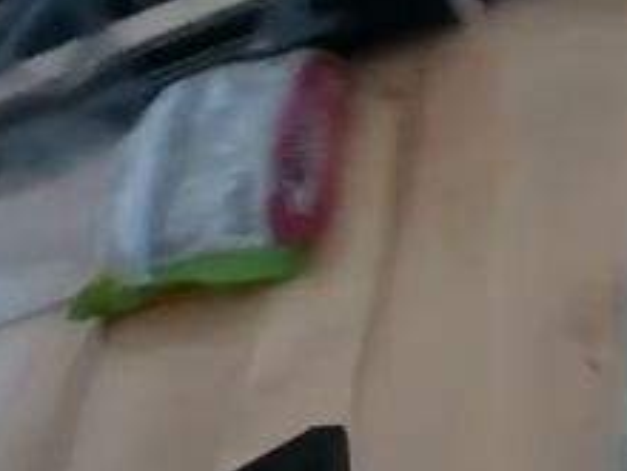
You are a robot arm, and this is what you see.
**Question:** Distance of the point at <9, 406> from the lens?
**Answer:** ~0.406 m

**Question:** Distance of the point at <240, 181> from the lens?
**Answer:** ~0.387 m

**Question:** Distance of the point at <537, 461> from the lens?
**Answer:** ~0.243 m

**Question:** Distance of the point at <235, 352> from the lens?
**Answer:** ~0.355 m

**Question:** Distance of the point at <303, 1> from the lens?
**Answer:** ~0.516 m

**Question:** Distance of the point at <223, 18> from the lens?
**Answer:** ~0.580 m

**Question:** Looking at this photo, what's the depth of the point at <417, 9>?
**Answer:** ~0.476 m

